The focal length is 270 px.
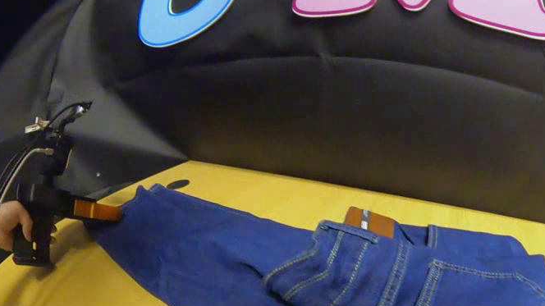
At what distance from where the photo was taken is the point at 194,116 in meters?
0.55

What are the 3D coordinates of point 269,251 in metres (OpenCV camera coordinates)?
(-0.007, 0.117, 0.262)

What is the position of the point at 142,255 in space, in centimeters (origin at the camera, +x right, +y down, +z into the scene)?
(-19.1, 14.1, 30.9)

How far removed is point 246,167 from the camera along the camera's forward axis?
1.786 feet

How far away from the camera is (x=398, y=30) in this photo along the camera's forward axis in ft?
0.90

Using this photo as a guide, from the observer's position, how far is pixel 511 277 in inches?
5.93

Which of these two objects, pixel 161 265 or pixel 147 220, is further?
pixel 147 220

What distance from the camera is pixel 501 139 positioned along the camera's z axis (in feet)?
0.80

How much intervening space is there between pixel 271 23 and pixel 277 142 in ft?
0.76

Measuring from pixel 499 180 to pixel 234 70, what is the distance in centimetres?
46.1

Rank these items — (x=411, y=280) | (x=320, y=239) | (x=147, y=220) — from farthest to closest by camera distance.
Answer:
(x=147, y=220), (x=320, y=239), (x=411, y=280)

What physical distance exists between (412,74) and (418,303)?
30.0 centimetres

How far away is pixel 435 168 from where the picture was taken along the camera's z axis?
316 millimetres

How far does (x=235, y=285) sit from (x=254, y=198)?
0.20m

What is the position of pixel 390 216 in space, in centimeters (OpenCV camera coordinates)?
(16.0, 9.7, 32.1)

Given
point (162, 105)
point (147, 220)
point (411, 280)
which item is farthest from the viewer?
point (162, 105)

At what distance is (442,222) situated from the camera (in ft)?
0.94

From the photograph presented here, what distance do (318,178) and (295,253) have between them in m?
0.22

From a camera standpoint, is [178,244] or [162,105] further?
[162,105]

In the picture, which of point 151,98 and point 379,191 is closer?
point 379,191

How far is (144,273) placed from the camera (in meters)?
0.28

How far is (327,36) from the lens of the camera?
1.085 ft

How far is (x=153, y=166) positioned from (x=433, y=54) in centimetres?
69.9
